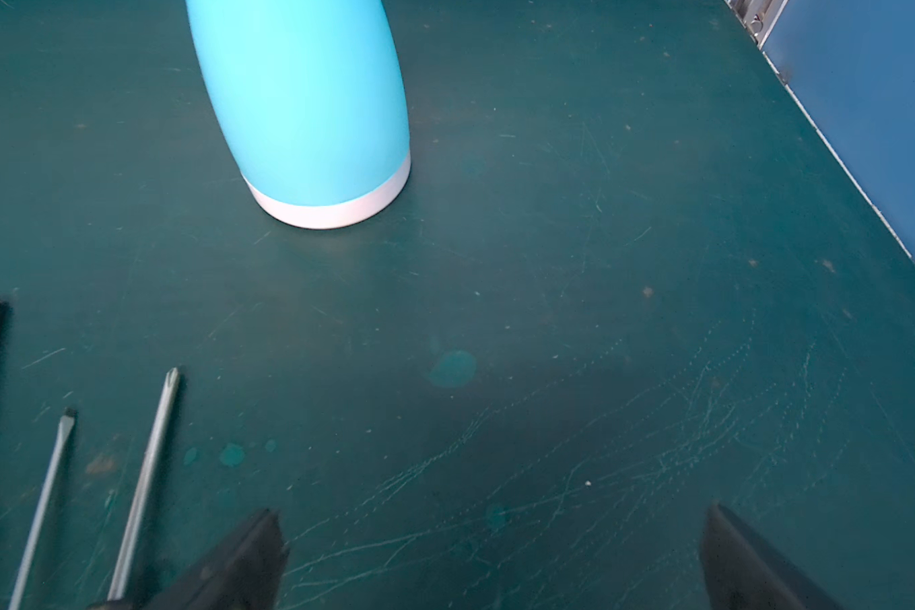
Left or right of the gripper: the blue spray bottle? left
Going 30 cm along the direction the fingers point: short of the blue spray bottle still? no
